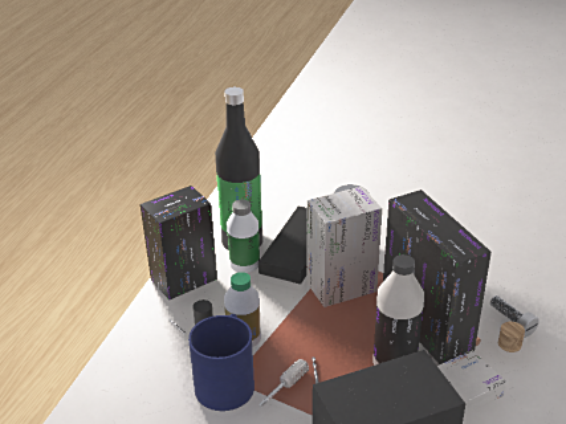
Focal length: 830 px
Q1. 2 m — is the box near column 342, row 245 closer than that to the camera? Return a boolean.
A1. True

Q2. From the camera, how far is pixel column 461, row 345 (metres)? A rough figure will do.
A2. About 1.2 m.

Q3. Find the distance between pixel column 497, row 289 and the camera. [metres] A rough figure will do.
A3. About 1.4 m.

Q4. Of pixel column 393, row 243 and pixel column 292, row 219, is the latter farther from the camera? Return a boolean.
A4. True

